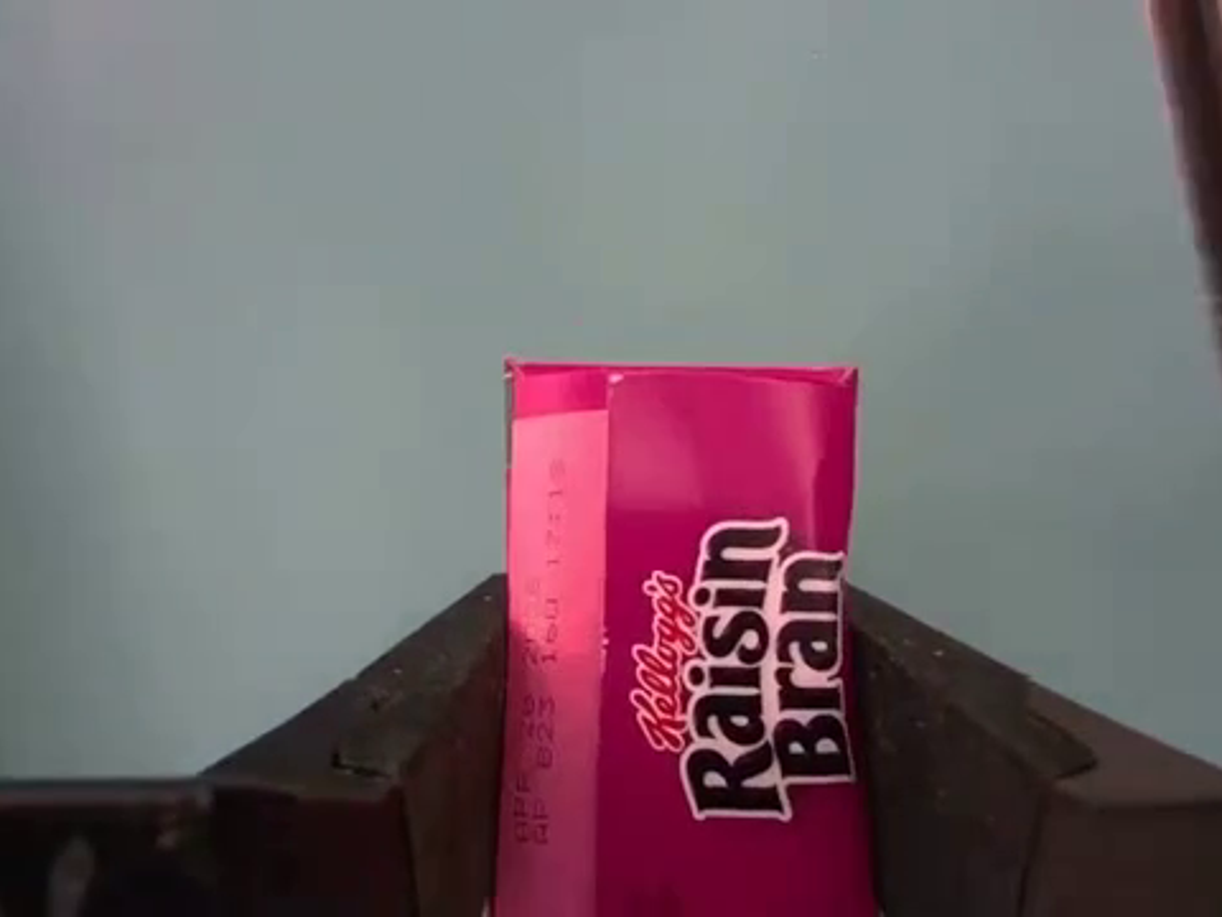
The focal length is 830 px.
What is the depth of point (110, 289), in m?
0.26
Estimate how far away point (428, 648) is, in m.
0.08
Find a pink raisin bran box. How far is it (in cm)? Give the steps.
Location: (681, 811)
Endpoints: (510, 639), (846, 639)
Size in the image = 846 - 510 = 336 px
Physical size ≈ 3.5 cm
Depth = focal length · physical size / size in the image = 830 · 3.5 / 336 = 8.6 cm
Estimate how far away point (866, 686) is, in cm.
8.6
